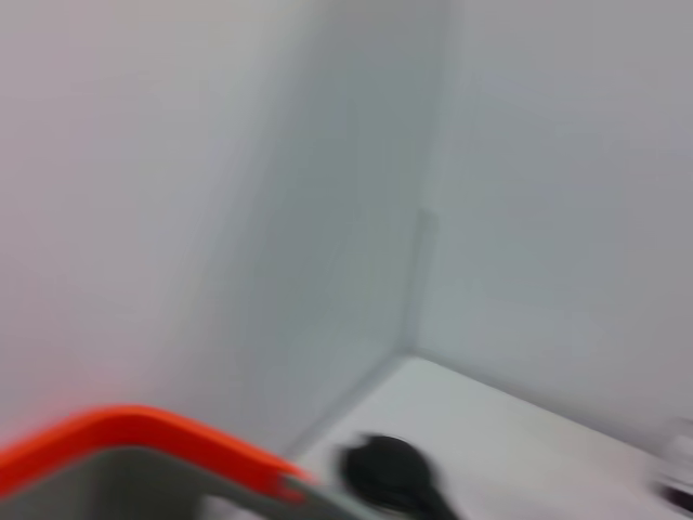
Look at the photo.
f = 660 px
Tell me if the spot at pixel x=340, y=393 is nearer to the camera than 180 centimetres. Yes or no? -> Yes
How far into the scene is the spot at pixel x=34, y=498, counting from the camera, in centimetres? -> About 36.7 centimetres
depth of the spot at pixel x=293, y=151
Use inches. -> About 20.1 inches
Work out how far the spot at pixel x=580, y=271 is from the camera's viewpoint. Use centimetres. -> About 81.4 centimetres
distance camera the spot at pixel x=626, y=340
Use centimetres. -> About 81.3 centimetres
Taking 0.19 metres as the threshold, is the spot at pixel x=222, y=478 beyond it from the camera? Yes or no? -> Yes
